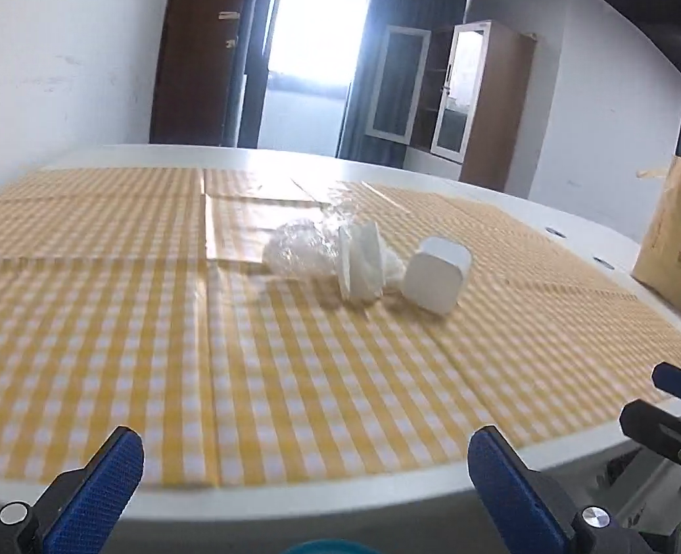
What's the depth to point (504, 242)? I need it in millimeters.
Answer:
751 millimeters
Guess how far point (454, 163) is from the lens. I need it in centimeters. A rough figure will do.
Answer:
275 centimeters
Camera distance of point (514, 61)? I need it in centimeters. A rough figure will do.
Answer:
239 centimeters
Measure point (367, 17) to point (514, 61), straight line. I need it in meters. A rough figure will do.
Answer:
1.39 meters
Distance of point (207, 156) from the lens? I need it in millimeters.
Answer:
980 millimeters
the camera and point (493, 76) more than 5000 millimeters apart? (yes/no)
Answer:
no
